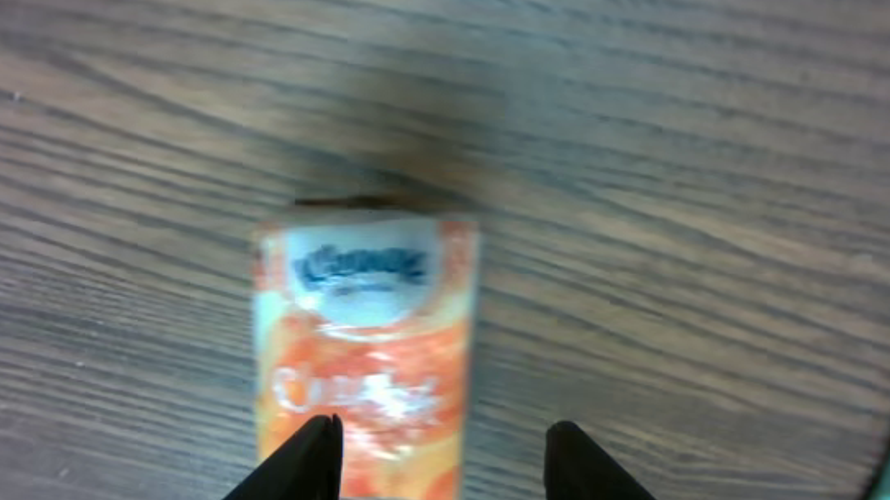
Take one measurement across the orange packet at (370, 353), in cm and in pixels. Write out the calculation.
Actual span ~ 5.2 cm
Edge pixels: (255, 345), (467, 361)
Span in the image = sqrt((467 - 255)**2 + (361 - 345)**2) = 213 px
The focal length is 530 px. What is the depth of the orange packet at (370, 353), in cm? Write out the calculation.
Depth = focal length * actual span / span in the image = 530 * 5.2 / 213 = 12.9 cm
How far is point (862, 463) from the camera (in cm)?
16.7
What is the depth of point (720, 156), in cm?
14.5
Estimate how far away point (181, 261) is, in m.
0.148
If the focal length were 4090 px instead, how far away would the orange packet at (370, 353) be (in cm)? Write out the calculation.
Depth = focal length * actual span / span in the image = 4090 * 5.2 / 213 = 99.8 cm
